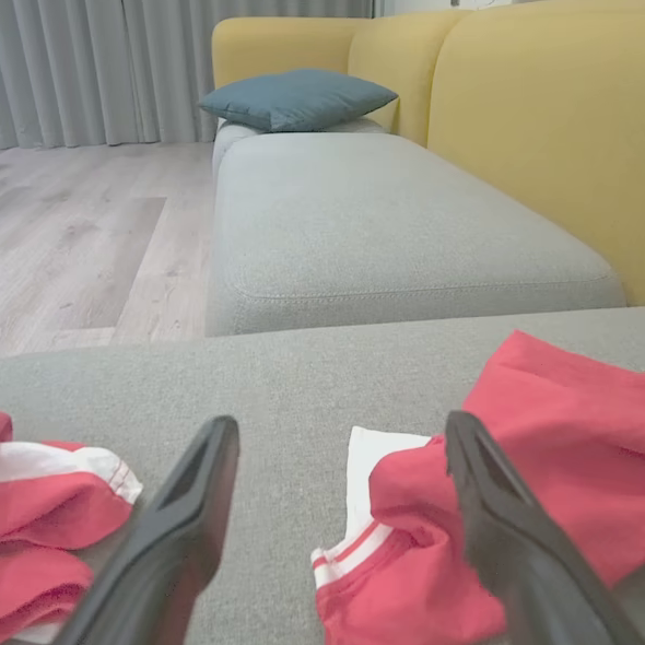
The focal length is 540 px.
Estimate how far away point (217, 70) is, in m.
2.603
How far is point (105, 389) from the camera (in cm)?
40.0
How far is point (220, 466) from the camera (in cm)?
9.2
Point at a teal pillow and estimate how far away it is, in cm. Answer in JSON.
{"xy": [302, 100], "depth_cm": 158.8}
